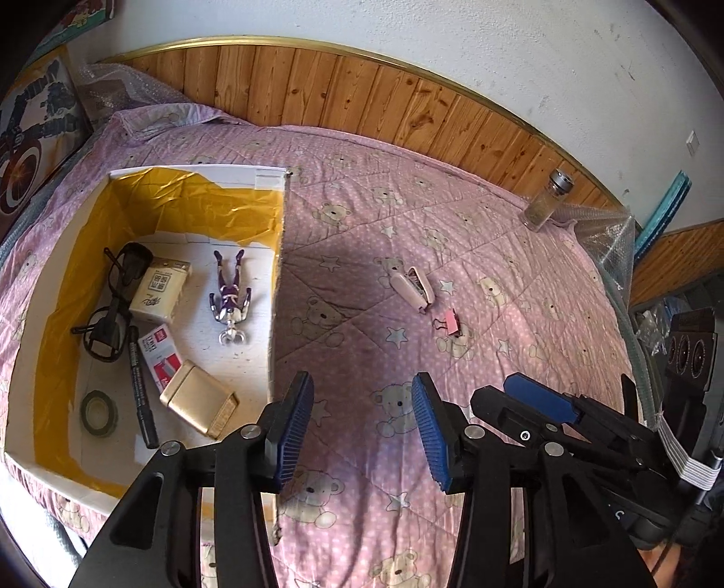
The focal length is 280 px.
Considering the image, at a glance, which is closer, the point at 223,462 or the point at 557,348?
the point at 223,462

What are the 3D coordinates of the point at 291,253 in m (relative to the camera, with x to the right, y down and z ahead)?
(-0.091, -0.070, 0.348)

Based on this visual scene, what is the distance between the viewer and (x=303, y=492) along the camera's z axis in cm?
20.7

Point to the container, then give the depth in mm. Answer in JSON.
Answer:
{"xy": [256, 301], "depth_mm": 294}

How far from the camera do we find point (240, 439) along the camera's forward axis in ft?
0.234

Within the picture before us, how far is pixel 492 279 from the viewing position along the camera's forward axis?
0.429 m

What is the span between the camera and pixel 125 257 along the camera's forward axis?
229 mm

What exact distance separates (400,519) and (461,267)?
1.199 ft

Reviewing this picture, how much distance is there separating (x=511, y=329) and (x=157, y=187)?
518mm

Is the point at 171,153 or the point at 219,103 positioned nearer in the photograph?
the point at 171,153

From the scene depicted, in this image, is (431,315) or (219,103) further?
(219,103)

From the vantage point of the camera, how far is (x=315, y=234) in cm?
37.9

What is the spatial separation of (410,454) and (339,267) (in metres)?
0.240

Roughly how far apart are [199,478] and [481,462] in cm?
8.1

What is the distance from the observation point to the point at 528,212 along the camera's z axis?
0.618m

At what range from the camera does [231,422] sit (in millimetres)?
221

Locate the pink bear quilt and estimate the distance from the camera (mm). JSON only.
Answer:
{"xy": [452, 253], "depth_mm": 443}

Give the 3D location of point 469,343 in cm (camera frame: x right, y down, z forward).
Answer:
(14.4, 4.9, 35.1)

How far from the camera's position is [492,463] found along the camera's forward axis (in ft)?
0.200
